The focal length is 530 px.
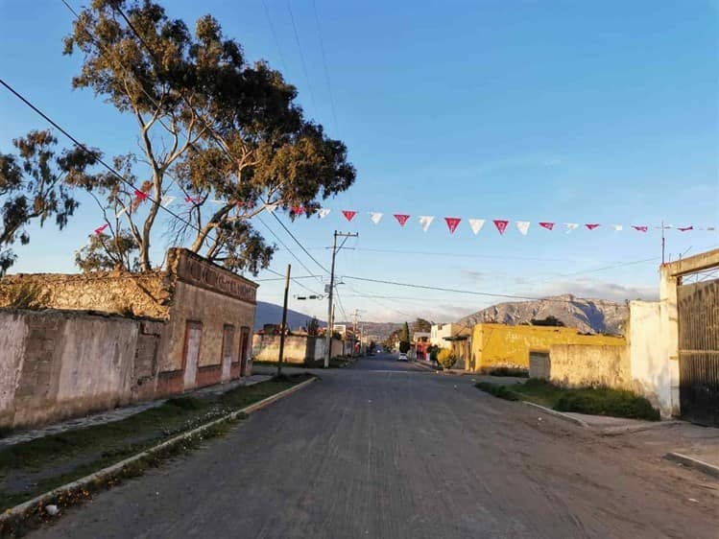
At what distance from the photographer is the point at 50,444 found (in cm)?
859

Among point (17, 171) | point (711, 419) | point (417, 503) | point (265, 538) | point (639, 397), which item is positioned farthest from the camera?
point (17, 171)

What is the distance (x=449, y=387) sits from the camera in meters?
28.1

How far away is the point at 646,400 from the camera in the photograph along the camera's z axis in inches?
623

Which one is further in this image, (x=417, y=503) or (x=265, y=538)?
(x=417, y=503)

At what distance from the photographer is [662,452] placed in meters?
11.0

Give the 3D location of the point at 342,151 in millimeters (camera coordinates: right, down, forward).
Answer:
(-927, -6340, 28532)

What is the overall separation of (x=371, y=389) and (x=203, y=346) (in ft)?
25.2

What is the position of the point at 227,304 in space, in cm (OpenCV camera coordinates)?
(-602, 160, 2443)

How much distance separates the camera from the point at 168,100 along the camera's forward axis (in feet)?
80.9

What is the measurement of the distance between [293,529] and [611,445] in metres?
9.10

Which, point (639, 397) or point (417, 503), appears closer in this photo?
point (417, 503)

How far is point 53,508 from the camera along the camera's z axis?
542cm

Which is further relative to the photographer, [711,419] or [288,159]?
[288,159]

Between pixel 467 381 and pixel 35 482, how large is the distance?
106 ft

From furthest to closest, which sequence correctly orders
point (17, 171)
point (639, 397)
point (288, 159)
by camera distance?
1. point (17, 171)
2. point (288, 159)
3. point (639, 397)

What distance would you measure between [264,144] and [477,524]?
2281 cm

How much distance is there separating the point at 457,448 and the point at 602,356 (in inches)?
475

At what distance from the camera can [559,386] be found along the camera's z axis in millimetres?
24430

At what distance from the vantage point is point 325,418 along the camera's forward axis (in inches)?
545

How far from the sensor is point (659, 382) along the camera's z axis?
1530cm

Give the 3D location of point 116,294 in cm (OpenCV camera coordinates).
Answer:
(-838, 88, 1841)

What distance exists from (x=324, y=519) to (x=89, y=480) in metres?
3.06
